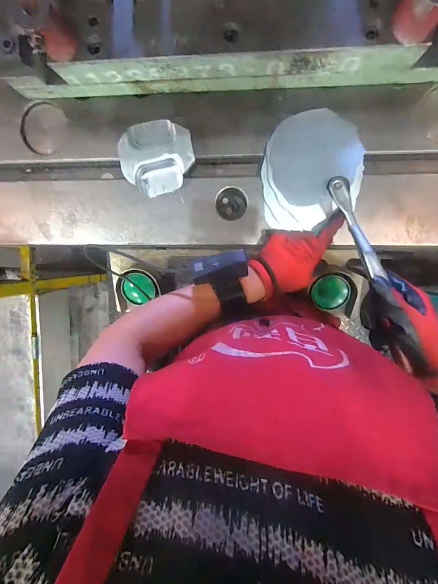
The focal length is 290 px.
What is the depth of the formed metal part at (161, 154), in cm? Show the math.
Endpoints: (156, 119), (156, 197)
Actual size ≈ 12.5 cm
Size in pixels = 197 − 119 = 78 px
Distance = focal length × actual size / size in pixels = 290 × 12.5 / 78 = 46.5 cm
